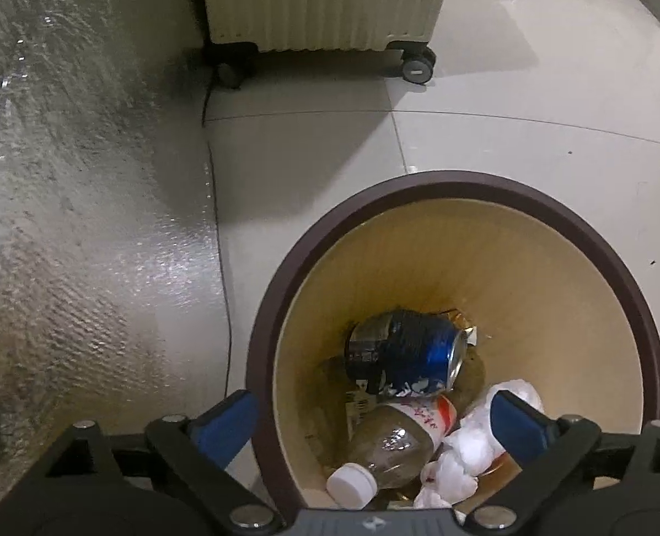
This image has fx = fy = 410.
[request] Compute the norm of the vector from the point at 632,60 to the point at 252,306. Report lengths in inches. Reply in plain English.
[reply] Just about 43.9 inches.
[request] Measure how much further back the point at 656,50 is relative to the point at 358,27. Report lengths in inches. Reply in plain English.
[reply] Around 12.3 inches deeper.
[request] Compute the depth difference, the point at 404,133 minus the point at 145,68. Report lengths in inches. Reply in plain English.
[reply] By about 11.0 inches.
